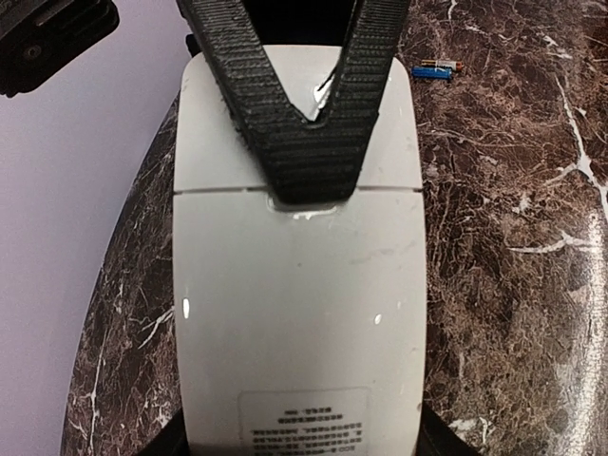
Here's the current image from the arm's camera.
Q: In terms of distance from the camera, does the spot at pixel 470,222 exceed the spot at pixel 514,382?
Options: Yes | No
A: Yes
Q: How much extra distance from the camera does the spot at pixel 433,110 have compared with the spot at pixel 405,110?
Options: 19.7 centimetres | 28.9 centimetres
A: 19.7 centimetres
Q: Give the depth of the spot at pixel 448,161 relative to the camera.
Options: 116.2 centimetres | 24.6 centimetres | 252.5 centimetres | 53.4 centimetres
A: 24.6 centimetres
Q: What's the z-distance of the spot at pixel 506,313 from the camera?
Options: 36.8 centimetres | 18.2 centimetres | 9.0 centimetres
A: 18.2 centimetres
